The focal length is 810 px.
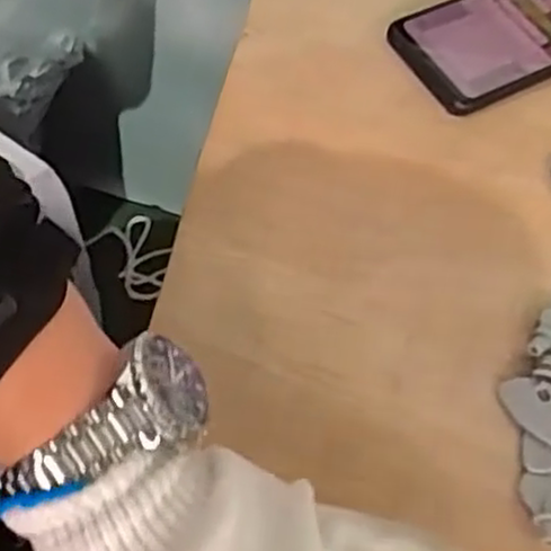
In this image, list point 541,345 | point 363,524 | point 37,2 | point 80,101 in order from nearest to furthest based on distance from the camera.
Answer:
1. point 363,524
2. point 541,345
3. point 37,2
4. point 80,101

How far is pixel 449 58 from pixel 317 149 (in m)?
0.106

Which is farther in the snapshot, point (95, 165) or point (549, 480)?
point (95, 165)

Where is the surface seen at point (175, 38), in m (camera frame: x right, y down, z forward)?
(-0.107, -0.252, 0.843)

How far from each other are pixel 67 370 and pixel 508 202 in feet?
0.906

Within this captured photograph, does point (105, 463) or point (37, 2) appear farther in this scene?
point (37, 2)

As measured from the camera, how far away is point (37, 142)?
1026 millimetres

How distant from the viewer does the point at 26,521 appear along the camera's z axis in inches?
10.69

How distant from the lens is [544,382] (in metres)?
0.393

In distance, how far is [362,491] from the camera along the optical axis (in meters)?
0.366

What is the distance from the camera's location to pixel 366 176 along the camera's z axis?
44.3 cm

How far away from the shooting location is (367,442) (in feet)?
1.230

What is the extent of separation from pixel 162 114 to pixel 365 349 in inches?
24.26

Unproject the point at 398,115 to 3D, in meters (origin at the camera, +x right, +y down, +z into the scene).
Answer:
(0.071, -0.093, 0.473)

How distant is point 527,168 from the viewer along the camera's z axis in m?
0.474

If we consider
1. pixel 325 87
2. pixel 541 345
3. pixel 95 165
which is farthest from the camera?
pixel 95 165

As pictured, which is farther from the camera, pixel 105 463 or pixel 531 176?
pixel 531 176

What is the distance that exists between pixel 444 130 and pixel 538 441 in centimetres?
18.4

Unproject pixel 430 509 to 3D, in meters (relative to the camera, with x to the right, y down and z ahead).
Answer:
(0.067, 0.101, 0.369)

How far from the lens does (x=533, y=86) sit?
0.499m

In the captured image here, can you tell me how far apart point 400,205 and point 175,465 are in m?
0.205

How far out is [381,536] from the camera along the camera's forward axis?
1.076 ft

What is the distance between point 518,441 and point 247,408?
12.4 centimetres
